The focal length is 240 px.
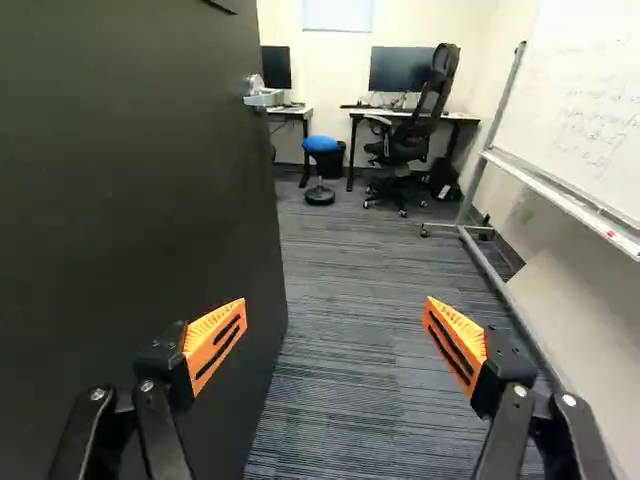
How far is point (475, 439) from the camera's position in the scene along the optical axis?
84.0 centimetres

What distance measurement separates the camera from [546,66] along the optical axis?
43.30 inches

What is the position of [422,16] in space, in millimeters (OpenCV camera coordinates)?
(913, -2278, 2277)

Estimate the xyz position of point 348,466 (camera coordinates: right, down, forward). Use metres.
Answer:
(0.065, 0.715, 0.775)

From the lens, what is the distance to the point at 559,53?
3.370 ft

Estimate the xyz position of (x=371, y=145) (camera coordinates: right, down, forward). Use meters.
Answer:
(0.397, -0.978, 2.219)

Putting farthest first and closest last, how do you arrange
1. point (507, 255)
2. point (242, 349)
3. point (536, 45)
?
point (507, 255) > point (536, 45) > point (242, 349)

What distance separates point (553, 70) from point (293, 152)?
2573 mm

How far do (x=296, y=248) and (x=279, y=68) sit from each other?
6.414 feet

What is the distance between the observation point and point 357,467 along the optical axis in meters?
0.773

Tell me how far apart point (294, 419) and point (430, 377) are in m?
0.590

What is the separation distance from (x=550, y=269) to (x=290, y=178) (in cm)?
258.2

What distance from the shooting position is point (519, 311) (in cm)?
122.3

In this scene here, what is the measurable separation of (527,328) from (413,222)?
120.0 cm

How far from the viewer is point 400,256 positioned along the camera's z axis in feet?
5.638

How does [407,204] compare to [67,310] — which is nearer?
[67,310]

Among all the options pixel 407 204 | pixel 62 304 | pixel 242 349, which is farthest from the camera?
pixel 407 204

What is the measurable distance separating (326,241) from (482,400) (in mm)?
1747

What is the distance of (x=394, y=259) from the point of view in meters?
1.688

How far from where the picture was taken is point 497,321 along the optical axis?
1.270m

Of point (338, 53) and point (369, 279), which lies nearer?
point (369, 279)

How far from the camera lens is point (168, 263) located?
31.1 cm

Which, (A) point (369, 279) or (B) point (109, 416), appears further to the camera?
(A) point (369, 279)
